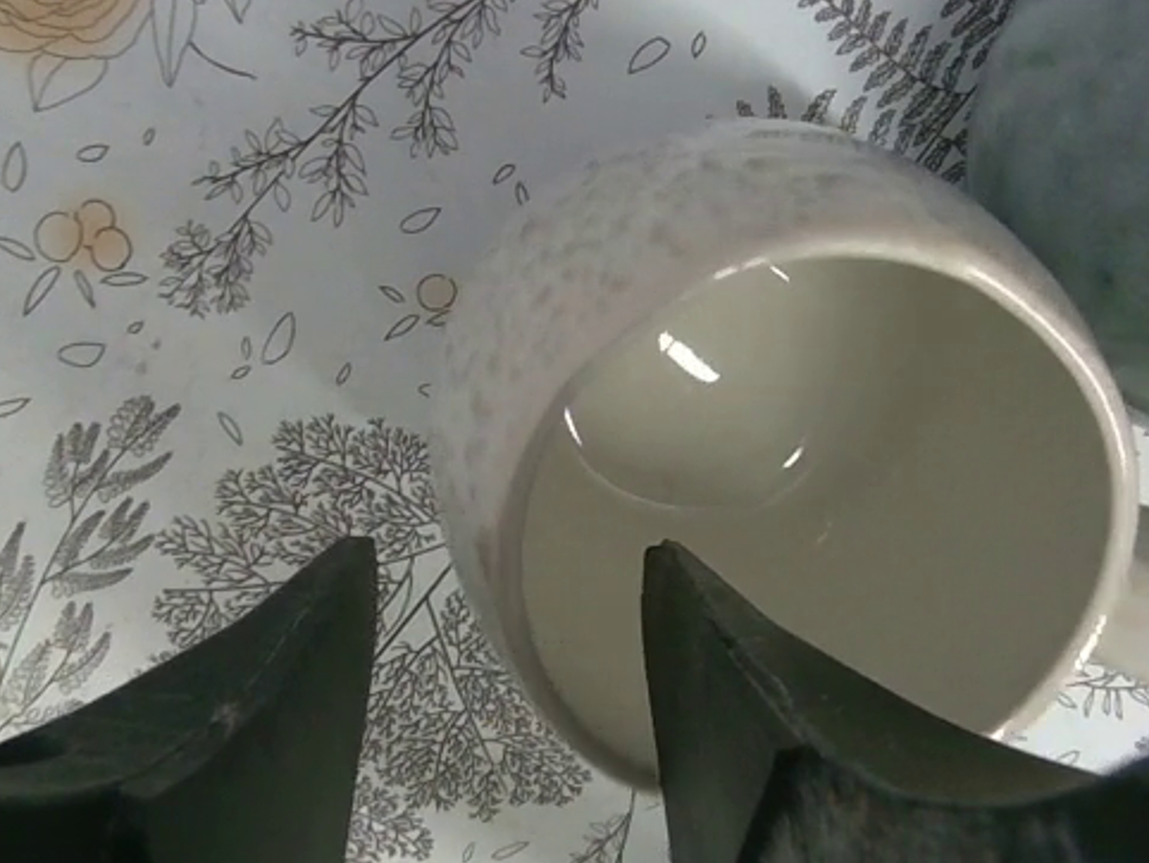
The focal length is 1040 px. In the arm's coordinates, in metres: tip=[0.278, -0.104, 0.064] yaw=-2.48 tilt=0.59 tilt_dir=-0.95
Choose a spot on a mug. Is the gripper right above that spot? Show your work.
Mug: pixel (773, 375)
Spot straight below the gripper: (507, 562)
Offset right in the picture ≈ 0.051 m
Offset up in the picture ≈ 0.016 m
Picture right, in the arm's axes = (cos(yaw), sin(yaw)) = (cos(-2.48), sin(-2.48)) = (-0.789, -0.614)
Picture up, in the arm's axes = (-sin(yaw), cos(yaw)) = (0.614, -0.789)
Move = offset right × picture right + offset up × picture up = 0.051 × (-0.789, -0.614) + 0.016 × (0.614, -0.789) = (-0.030, -0.044) m
New position = tip + move = (0.278, -0.104) + (-0.030, -0.044) = (0.248, -0.148) m
Length of the move = √((-0.030)² + (-0.044)²) = 0.053 m
Lined up (within 0.02 m)? 0.053 ≥ 0.02, so no
